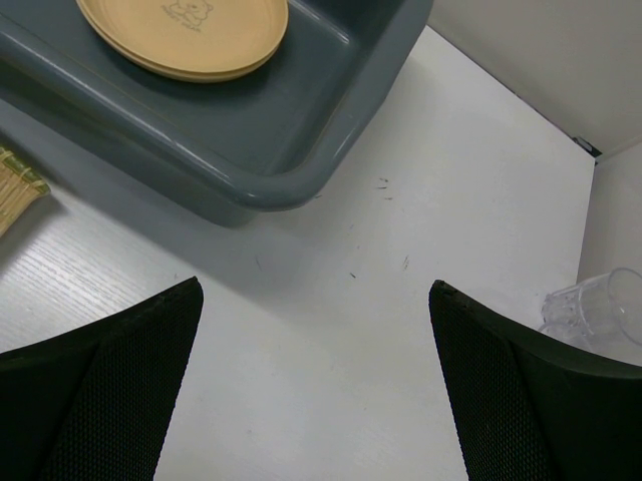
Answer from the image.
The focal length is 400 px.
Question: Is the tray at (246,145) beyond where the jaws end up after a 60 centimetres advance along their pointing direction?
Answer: No.

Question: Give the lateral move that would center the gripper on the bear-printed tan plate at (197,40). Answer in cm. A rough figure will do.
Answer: Left: 13 centimetres.

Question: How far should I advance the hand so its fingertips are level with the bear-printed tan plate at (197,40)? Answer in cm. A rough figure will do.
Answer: 33 centimetres.

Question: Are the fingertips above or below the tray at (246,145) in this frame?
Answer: Below.

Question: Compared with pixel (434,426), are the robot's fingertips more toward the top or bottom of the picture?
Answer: Top.

